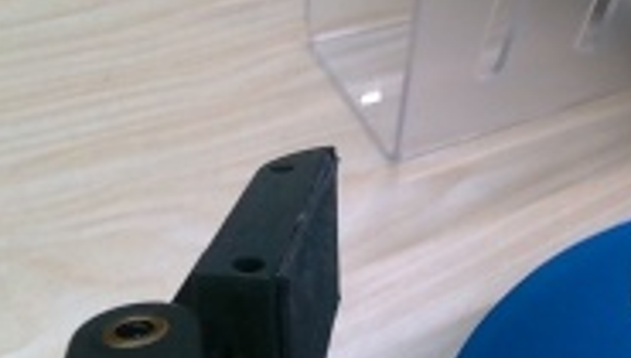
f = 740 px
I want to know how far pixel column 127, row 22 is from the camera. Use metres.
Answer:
0.272m
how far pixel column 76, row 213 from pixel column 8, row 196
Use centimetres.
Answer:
2.0cm
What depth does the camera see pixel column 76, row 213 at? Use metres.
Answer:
0.214m
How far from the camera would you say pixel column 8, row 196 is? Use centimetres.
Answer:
21.8cm
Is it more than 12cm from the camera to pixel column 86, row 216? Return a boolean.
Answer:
True
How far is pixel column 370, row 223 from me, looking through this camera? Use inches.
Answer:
8.4in
